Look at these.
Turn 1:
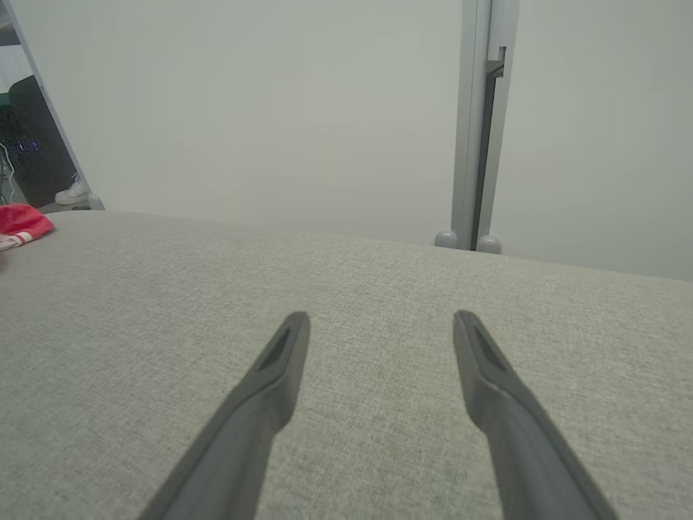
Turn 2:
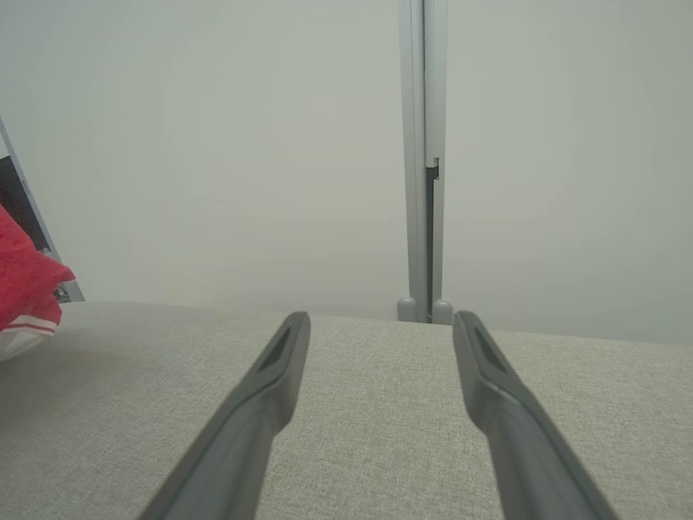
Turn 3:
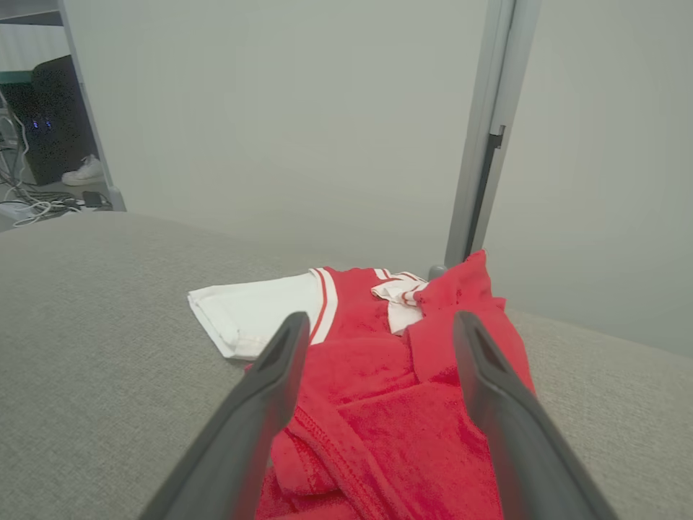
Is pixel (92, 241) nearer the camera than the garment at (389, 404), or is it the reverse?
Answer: the garment at (389, 404)
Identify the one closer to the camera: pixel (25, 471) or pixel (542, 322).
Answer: pixel (25, 471)
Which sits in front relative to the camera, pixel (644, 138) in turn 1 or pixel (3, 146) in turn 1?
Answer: pixel (644, 138) in turn 1
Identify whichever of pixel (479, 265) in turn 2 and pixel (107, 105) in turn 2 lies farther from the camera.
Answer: pixel (107, 105) in turn 2
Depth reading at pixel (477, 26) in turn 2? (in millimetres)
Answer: around 510 mm
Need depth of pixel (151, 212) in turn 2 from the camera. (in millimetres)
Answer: around 847 mm
